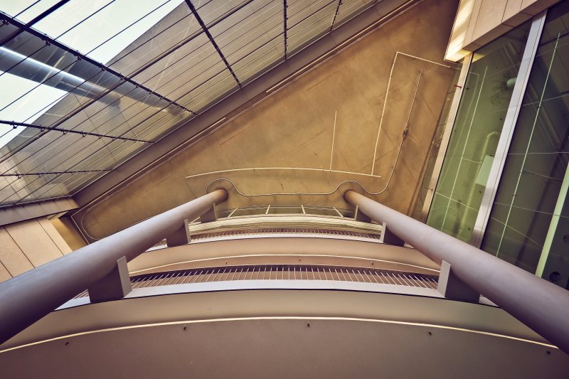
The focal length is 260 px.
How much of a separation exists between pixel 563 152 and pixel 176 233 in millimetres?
11307

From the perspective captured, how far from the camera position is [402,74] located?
45.5 ft

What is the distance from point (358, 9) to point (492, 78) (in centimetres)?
652

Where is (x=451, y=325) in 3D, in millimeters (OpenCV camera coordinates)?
(3327, 2710, 5172)

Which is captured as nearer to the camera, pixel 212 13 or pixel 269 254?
pixel 212 13

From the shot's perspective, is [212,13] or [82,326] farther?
[212,13]

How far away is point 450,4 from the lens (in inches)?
506

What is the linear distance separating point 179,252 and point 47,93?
5789 millimetres

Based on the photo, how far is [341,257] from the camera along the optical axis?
909cm

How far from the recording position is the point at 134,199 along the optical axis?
15031 millimetres

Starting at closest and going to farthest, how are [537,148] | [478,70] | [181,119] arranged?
[537,148] < [478,70] < [181,119]

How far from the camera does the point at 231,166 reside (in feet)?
49.7

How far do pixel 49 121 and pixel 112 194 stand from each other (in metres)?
7.85

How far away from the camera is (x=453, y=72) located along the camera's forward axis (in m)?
13.3

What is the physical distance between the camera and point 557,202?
627 cm

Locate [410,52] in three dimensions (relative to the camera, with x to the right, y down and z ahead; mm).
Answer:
(6564, -7177, 13555)

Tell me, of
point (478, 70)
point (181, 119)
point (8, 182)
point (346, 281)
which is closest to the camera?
point (346, 281)

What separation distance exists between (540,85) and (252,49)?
375 inches

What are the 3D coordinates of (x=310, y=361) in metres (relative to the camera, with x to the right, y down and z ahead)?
(0.45, 2.97, 4.48)

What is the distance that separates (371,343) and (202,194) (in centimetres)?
1272

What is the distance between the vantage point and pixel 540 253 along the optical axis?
6516mm

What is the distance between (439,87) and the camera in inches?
540

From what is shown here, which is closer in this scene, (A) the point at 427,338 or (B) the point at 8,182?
(A) the point at 427,338
